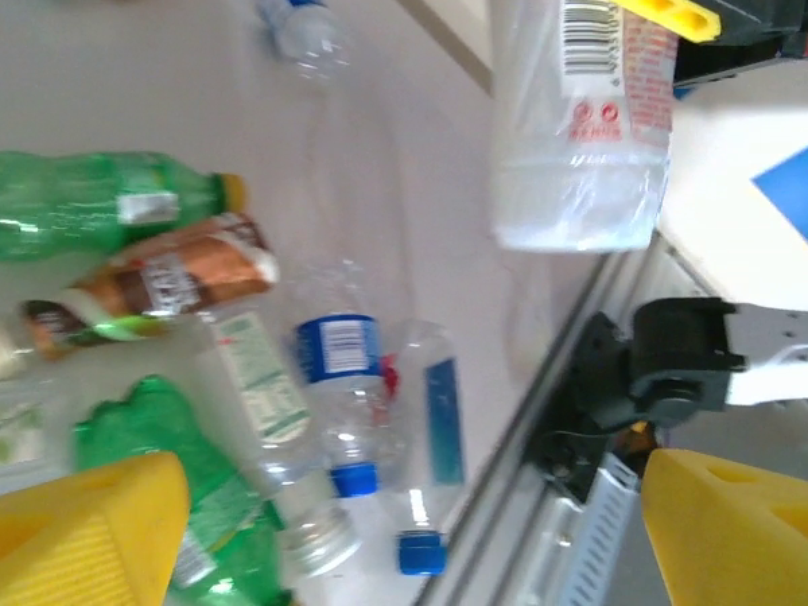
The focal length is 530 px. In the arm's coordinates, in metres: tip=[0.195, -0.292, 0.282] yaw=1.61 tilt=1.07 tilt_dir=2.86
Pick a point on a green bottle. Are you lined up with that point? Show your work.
Green bottle: at (82, 202)
Spot straight below the gripper: (203, 552)
Error right in the picture: about -0.097 m
Error up in the picture: about 0.173 m
Picture right, in the arm's axes = (cos(yaw), sin(yaw)) = (cos(1.61), sin(1.61)) = (-0.039, 0.999)
Picture up, in the arm's axes = (-sin(yaw), cos(yaw)) = (-0.999, -0.039)
Move = error right * picture right + error up * picture up = -0.097 * (-0.039, 0.999) + 0.173 * (-0.999, -0.039) = (-0.169, -0.104) m
Target = tip + move = (0.195, -0.292) + (-0.169, -0.104) = (0.026, -0.396) m
Length of the move = sqrt((-0.169)^2 + (-0.104)^2) = 0.198 m
Lined up (within 0.02 m)? 0.198 >= 0.02, so no
